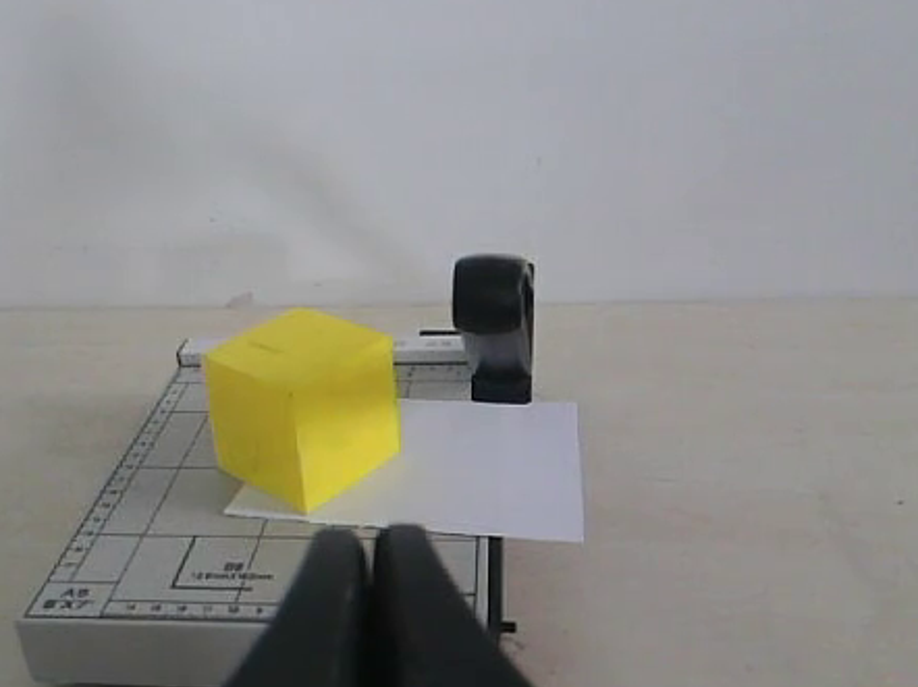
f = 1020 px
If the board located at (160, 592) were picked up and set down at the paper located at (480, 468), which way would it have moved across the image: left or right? right
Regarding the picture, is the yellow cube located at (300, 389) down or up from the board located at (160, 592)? up
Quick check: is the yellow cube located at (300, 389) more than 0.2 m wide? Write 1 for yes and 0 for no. 0
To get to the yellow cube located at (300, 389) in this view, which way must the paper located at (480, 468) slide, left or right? left
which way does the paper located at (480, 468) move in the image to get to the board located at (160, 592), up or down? down
